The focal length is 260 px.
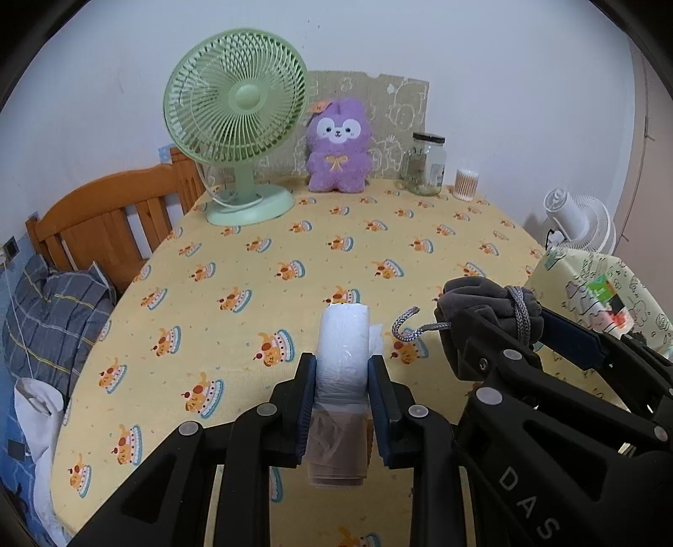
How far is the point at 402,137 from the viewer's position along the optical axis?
0.539 metres

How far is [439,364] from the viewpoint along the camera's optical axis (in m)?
0.207

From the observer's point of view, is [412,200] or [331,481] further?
[412,200]

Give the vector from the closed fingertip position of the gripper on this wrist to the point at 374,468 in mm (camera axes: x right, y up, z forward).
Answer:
(23, -81, 13)

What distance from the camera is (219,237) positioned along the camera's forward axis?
37.3cm

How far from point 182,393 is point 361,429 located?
16.3cm

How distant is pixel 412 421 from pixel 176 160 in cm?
68.4

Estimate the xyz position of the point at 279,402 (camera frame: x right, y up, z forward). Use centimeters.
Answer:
(-2.1, -3.8, 8.3)

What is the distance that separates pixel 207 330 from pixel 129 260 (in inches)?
27.60

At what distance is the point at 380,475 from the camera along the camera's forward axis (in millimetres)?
139

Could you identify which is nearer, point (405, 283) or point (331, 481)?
point (331, 481)

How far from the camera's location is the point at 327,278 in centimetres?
29.5

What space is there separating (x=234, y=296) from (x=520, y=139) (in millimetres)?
829

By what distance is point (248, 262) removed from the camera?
31.9 cm

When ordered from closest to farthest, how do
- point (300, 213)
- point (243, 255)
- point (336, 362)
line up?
1. point (336, 362)
2. point (243, 255)
3. point (300, 213)

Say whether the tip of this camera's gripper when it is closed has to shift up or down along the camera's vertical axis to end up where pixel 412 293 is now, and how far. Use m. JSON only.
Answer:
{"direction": "up", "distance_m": 0.035}

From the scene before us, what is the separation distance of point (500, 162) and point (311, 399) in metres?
0.793

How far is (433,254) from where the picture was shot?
13.42 inches

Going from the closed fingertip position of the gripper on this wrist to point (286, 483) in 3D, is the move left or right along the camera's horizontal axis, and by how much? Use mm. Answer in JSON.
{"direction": "left", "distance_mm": 34}

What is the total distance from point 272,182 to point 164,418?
0.543 m

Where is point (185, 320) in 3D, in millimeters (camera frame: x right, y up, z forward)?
(-163, -28, 239)

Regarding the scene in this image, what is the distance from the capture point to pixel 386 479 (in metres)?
0.137

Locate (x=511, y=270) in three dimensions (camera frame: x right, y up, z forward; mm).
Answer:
(251, 34, 317)

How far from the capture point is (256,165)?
55.8cm

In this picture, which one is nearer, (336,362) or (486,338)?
(486,338)

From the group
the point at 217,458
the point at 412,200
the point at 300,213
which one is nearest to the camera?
the point at 217,458

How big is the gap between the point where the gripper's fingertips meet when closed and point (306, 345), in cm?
9.8
